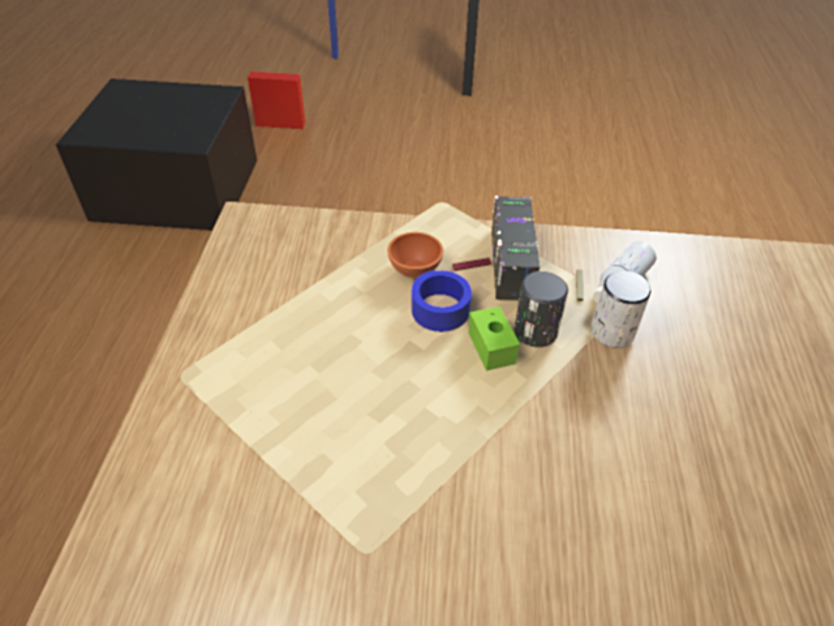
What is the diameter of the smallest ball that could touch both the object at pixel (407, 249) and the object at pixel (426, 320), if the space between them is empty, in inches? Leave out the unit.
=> 0.4
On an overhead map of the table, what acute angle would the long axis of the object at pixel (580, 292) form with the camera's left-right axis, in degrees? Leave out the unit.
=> 82
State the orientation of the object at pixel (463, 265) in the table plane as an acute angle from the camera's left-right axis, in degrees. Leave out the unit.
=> 15
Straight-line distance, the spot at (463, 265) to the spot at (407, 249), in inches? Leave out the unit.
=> 4.2
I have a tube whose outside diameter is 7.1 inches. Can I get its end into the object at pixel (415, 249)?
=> no
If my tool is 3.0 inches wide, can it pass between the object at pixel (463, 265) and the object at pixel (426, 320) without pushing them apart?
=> no
